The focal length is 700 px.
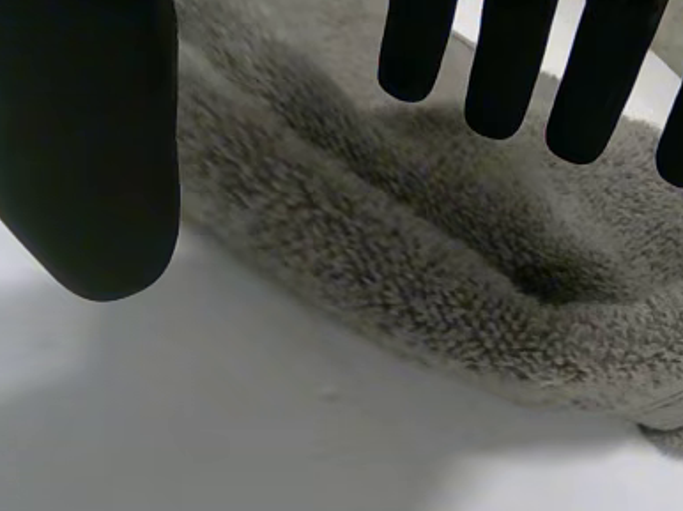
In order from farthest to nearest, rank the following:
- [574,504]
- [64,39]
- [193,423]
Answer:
[574,504], [193,423], [64,39]

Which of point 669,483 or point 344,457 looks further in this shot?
point 669,483

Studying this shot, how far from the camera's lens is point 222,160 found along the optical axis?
154 millimetres

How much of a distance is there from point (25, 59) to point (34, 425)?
7.4 cm

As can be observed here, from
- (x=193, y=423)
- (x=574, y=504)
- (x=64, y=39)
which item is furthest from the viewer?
(x=574, y=504)

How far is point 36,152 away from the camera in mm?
72

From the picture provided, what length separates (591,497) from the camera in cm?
16.6

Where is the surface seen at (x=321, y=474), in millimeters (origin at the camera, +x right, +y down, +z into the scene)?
(-4, 43, 136)

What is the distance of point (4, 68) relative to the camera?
6.5 cm

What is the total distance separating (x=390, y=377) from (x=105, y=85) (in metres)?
0.105

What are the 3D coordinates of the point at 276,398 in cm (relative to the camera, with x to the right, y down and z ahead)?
(-1.3, 2.9, 14.2)

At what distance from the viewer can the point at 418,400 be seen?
0.158 m

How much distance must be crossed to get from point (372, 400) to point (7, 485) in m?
0.070

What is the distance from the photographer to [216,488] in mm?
126

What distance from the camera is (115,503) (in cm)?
11.7

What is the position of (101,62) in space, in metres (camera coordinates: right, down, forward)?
(-0.022, -0.018, 0.066)

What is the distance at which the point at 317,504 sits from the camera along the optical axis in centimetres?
13.2

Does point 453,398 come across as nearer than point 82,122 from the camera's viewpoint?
No

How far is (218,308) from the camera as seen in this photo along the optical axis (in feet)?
0.487

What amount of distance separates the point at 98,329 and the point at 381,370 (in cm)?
6.0

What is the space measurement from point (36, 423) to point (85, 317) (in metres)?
0.022

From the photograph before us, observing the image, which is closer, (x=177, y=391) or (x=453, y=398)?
(x=177, y=391)

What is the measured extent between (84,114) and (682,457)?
192 mm
